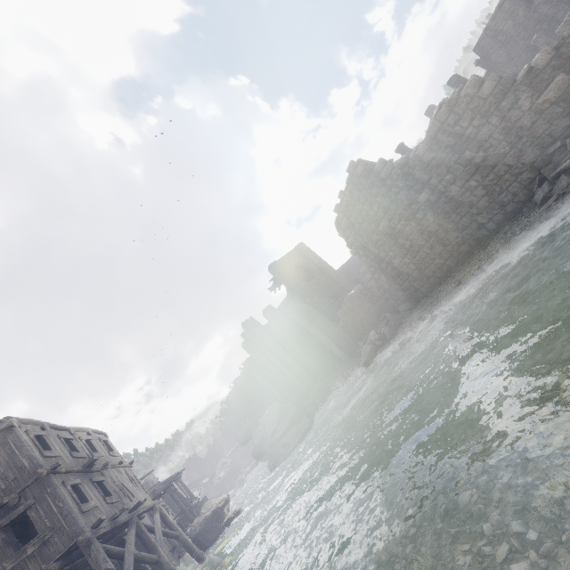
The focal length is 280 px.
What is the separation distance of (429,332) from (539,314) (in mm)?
5774

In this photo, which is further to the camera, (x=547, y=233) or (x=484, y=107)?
(x=484, y=107)

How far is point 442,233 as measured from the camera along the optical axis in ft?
43.5

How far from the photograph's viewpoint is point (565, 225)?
24.6ft

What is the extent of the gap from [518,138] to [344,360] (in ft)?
66.3

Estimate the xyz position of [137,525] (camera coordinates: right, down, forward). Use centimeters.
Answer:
(-704, 1151, 1362)

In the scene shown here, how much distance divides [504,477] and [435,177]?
37.6 ft

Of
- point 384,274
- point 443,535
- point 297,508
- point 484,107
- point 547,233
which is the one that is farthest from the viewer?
point 384,274

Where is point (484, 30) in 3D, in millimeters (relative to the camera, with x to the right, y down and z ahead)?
(20236, -25734, 28844)

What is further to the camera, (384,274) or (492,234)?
(384,274)

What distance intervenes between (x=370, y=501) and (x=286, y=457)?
17458 mm

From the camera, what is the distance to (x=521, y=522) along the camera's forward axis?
3211 millimetres

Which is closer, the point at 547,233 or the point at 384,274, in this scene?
the point at 547,233

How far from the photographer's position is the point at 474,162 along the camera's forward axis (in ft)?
35.7

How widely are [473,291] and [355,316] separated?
11.2 meters

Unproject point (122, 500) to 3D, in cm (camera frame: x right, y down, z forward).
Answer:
(-803, 1067, 1409)

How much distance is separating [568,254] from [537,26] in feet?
114

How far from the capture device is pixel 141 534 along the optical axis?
13453mm

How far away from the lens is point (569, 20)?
755 cm

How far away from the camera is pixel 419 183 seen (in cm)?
1271

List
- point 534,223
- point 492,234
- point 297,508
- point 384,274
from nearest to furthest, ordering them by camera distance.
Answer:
point 534,223
point 297,508
point 492,234
point 384,274

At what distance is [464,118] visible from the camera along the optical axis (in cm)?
1040

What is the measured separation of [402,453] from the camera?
6949 millimetres
